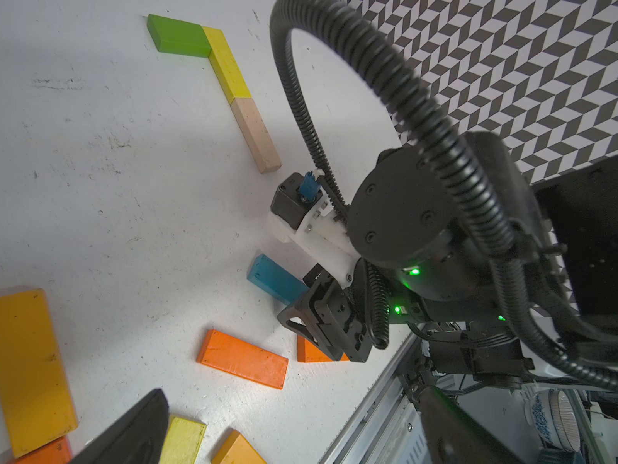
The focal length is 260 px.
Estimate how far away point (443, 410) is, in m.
0.079
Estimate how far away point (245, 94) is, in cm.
33.5
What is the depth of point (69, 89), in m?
0.226
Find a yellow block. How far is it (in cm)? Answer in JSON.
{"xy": [17, 326], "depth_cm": 16.4}
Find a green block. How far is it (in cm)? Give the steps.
Pixel: (177, 36)
Edges: (175, 53), (182, 21)
Apparent size = sqrt((182 - 175)^2 + (53 - 21)^2) = 33 px
True size ≈ 3.7 cm
Distance from the camera = focal length * true size / apparent size = 260 * 3.7 / 33 = 29.2 cm
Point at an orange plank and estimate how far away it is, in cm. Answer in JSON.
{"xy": [226, 353], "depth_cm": 23.8}
